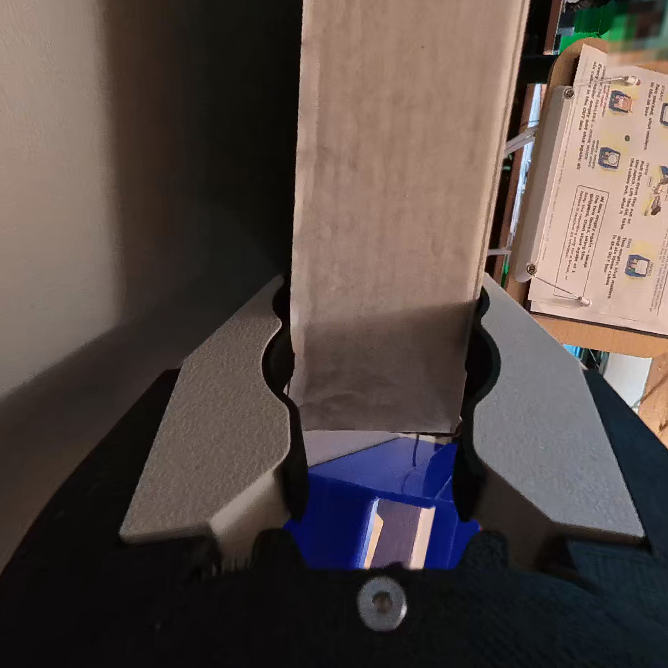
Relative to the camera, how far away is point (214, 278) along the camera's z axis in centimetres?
14.8

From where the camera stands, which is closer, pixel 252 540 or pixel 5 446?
pixel 252 540

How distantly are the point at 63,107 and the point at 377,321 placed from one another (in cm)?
8.5

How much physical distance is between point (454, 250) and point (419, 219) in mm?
12

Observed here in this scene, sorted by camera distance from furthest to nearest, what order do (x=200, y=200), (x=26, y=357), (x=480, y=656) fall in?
(x=200, y=200) → (x=26, y=357) → (x=480, y=656)

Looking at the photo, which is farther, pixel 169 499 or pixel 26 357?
pixel 26 357

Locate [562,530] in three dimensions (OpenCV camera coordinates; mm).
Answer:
(34, 29, 59)

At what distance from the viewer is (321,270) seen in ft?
0.35

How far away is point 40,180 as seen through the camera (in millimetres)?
94

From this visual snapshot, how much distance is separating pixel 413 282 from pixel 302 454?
0.05 meters

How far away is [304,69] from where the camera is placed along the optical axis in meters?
0.09

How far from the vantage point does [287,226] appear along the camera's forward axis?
181mm

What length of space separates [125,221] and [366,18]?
0.08 metres

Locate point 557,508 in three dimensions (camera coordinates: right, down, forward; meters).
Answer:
(0.035, 0.027, 0.062)

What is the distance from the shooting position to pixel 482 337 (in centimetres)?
9.8

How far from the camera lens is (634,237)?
0.45 metres

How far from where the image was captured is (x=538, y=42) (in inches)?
59.66
